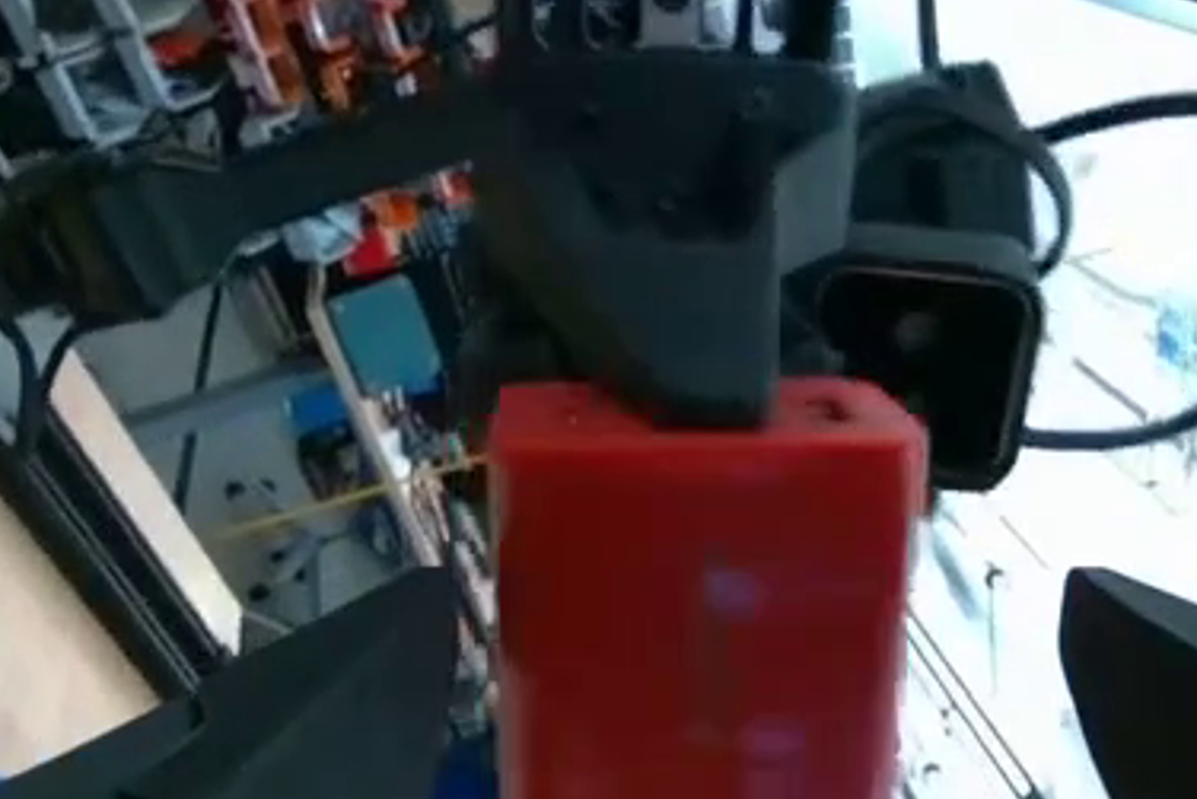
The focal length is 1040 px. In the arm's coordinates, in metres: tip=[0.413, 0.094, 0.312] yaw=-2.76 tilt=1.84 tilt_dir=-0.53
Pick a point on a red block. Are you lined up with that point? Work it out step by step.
Red block: at (701, 635)
Where the gripper would land if lowered vertically: (758, 608)
Gap right in the image ≈ -0.001 m
Gap up in the image ≈ 0.008 m (measured in the arm's xy plane; from this camera angle, the point appears below the landing spot)
Image right, in the arm's axes = (cos(yaw), sin(yaw)) = (cos(-2.76), sin(-2.76)) = (-0.928, -0.372)
Image up, in the arm's axes = (-sin(yaw), cos(yaw)) = (0.372, -0.928)
Move = gap right × image right + gap up × image up = -0.001 × (-0.928, -0.372) + 0.008 × (0.372, -0.928) = (0.004, -0.007) m
Goal = tip + move = (0.413, 0.094) + (0.004, -0.007) = (0.417, 0.087) m
Length of the move = √(0.004² + (-0.007)²) = 0.008 m
Lined up (within 0.02 m)? 0.008 < 0.02, so yes
